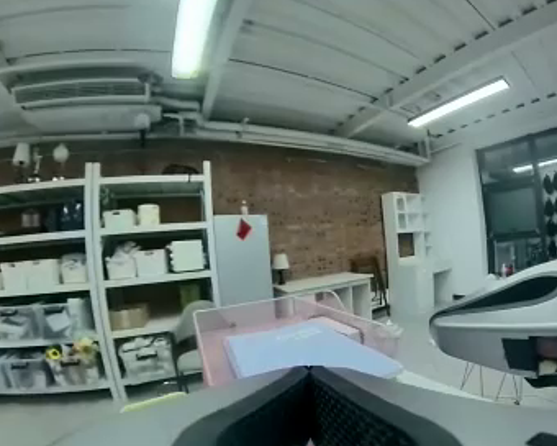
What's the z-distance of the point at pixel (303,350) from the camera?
Roughly 33cm.
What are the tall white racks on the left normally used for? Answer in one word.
Storage
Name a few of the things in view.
Shelves, storage bins, a lamp, a chair, a desk, ceiling lights
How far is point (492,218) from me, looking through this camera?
It's roughly 309cm from the lens.
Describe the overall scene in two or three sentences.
This is an indoor room with a brick back wall, a white ceiling and bright tube lights. White shelves loaded with boxes and bins stand on the left, and a white desk and a tall white shelf unit are at the back. In the foreground, a clear-sided pinkish container holds a flat pale blue item, with dark gripper parts at the bottom edge.
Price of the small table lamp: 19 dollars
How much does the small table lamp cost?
19 dollars
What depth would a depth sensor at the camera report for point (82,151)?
Point (82,151) sits about 231cm away.
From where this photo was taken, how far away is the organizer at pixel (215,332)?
It's roughly 46cm from the lens.
